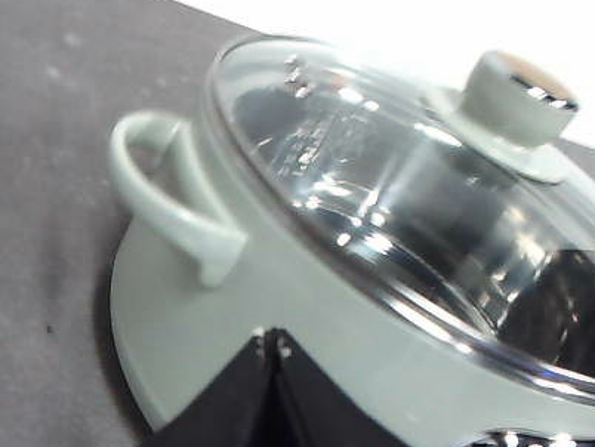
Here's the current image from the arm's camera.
(1) My fingers vs the pot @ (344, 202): how far apart, left to right?
a: 4.2 centimetres right
b: 4.2 centimetres left
Solution: a
(2) Moving forward 50 centimetres along where it's aimed, does the hand stay short of the pot?
a: Yes
b: No
Solution: b
(3) Does reaching the lid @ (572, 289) mean moving the hand left or right?
a: left
b: right
Solution: b
(4) Camera-to-lid range?
a: 17.8 centimetres
b: 35.1 centimetres
Solution: b
